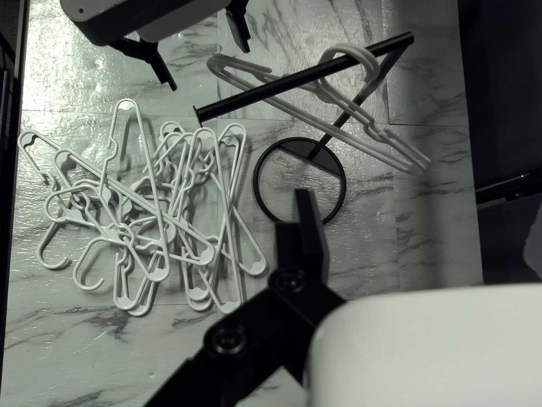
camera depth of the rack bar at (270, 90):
13in
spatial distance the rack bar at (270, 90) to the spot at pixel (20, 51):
21in
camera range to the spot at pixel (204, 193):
26in
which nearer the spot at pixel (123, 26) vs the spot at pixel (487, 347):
the spot at pixel (487, 347)
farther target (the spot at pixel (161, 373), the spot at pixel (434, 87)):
the spot at pixel (434, 87)
